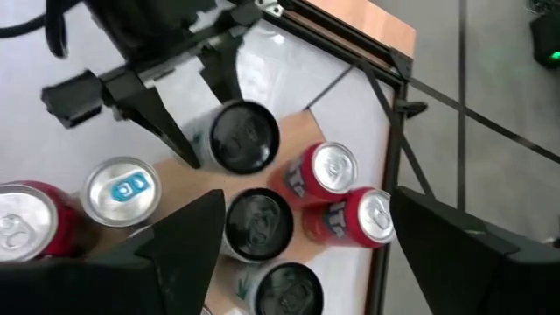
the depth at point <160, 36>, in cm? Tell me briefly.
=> Point <160, 36> has a depth from the camera of 20.3 cm.
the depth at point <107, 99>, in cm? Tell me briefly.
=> Point <107, 99> has a depth from the camera of 19.4 cm.
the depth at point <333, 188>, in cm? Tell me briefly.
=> Point <333, 188> has a depth from the camera of 28.3 cm.
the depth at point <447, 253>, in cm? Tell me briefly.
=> Point <447, 253> has a depth from the camera of 7.8 cm.
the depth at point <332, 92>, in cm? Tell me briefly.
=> Point <332, 92> has a depth from the camera of 52.5 cm.
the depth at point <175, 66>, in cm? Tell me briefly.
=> Point <175, 66> has a depth from the camera of 23.6 cm.
